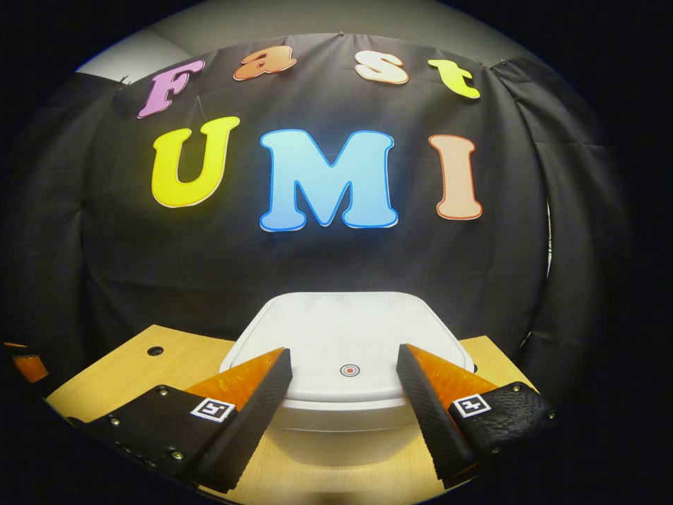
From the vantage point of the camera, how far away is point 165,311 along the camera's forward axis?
532 mm

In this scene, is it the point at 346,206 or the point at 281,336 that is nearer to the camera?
the point at 281,336

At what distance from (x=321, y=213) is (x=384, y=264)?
21.7 centimetres

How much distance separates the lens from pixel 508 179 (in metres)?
0.548

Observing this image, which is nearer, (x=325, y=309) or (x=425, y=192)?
(x=325, y=309)

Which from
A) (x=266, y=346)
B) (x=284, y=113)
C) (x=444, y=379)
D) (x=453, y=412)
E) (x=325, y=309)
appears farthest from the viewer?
(x=284, y=113)

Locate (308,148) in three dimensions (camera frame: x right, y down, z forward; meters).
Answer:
(-0.073, -0.294, 0.500)

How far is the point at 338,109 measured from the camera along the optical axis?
0.496m

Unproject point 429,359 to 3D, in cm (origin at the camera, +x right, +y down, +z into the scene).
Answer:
(5.9, 7.8, 12.0)

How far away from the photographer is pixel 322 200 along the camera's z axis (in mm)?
523

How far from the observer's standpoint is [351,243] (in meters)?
0.551

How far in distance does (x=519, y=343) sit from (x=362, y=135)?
102.4cm

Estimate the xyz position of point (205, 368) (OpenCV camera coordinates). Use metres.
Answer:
(-0.317, 0.309, 0.397)

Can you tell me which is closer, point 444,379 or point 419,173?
point 444,379

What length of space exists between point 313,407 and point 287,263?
45.4 centimetres

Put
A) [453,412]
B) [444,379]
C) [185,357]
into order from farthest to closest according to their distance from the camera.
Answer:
1. [185,357]
2. [444,379]
3. [453,412]

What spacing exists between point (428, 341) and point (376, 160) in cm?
49.5

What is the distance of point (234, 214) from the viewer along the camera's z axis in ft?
1.697

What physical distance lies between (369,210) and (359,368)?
0.451 meters

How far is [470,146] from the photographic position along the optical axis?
0.531 meters

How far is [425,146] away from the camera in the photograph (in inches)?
20.77

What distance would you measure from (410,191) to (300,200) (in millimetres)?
285

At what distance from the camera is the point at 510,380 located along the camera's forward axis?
32.7 cm
